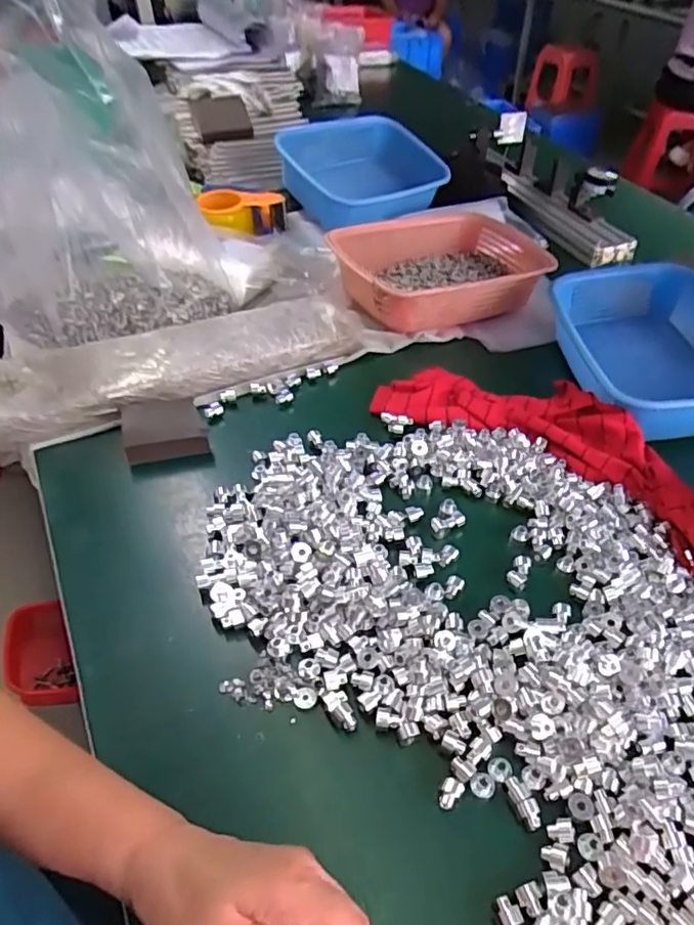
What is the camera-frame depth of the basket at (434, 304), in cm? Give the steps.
Opposite edges: (347, 297), (554, 257)
True size across the view ≈ 31.1 cm
Size in pixels = sqrt((554 - 347)^2 + (297 - 257)^2) = 211 px
Focal length ≈ 590 px
Distance from the camera = focal length * true size / size in pixels = 590 * 31.1 / 211 = 87.0 cm
